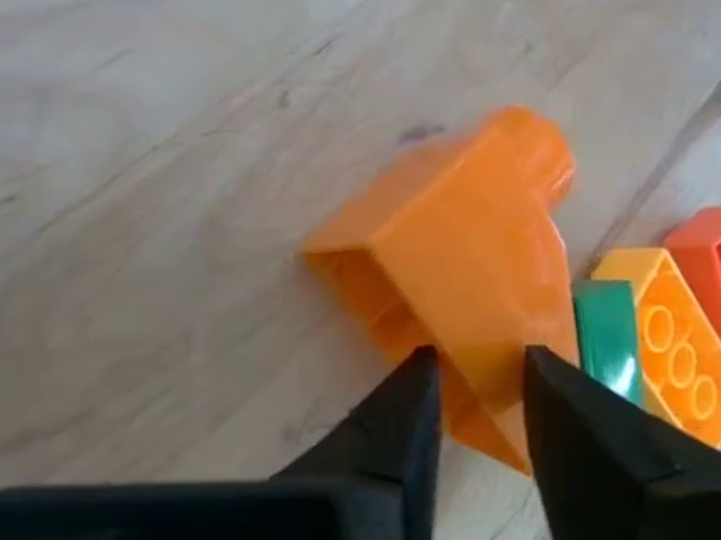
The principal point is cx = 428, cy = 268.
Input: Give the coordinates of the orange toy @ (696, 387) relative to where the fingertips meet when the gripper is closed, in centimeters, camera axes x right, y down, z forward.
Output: (6.7, 1.5, 4.8)
